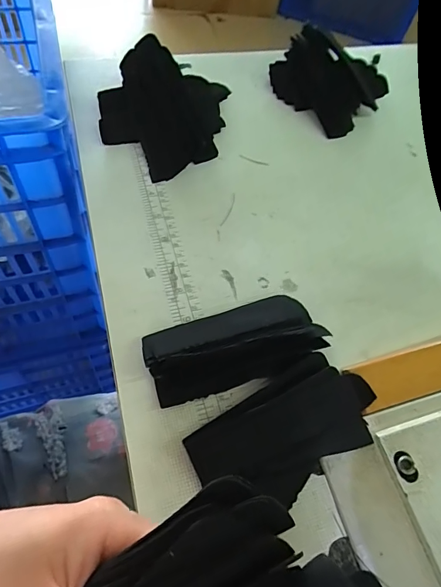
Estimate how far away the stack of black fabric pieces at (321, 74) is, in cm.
44.8
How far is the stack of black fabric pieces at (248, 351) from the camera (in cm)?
27.7
